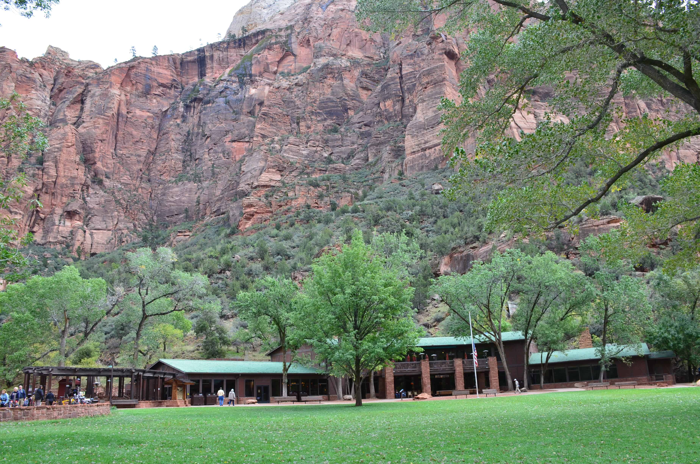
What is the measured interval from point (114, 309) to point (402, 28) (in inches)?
2051

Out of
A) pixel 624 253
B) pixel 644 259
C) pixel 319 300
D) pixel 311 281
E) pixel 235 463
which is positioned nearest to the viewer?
pixel 235 463

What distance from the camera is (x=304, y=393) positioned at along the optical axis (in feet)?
143

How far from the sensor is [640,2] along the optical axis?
12508 millimetres

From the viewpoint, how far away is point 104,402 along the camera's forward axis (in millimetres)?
29141

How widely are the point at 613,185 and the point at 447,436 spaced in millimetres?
9087

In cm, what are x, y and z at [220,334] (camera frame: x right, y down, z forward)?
(-1514, 1199, 5669)

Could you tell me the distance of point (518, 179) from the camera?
14547 mm

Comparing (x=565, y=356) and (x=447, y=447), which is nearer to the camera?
(x=447, y=447)

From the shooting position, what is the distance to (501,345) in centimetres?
4034

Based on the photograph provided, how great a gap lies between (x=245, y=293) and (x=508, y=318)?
34.4 metres

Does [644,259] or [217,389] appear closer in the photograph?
[217,389]

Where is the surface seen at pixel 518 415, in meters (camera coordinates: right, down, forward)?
(6.10, 6.62, 17.45)

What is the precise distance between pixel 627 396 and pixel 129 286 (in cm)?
6912

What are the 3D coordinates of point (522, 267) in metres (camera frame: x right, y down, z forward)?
(14.27, 2.94, 40.00)

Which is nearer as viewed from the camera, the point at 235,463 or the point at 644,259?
the point at 235,463

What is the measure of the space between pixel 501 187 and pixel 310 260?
63.6m

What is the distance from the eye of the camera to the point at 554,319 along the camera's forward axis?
135 feet

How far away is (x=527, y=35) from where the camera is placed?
14289mm

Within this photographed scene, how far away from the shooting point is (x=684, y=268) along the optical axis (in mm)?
18453

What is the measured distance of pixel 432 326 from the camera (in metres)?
61.3

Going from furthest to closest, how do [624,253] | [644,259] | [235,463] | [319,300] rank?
[644,259] → [319,300] → [624,253] → [235,463]

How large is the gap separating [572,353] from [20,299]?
51.2 meters
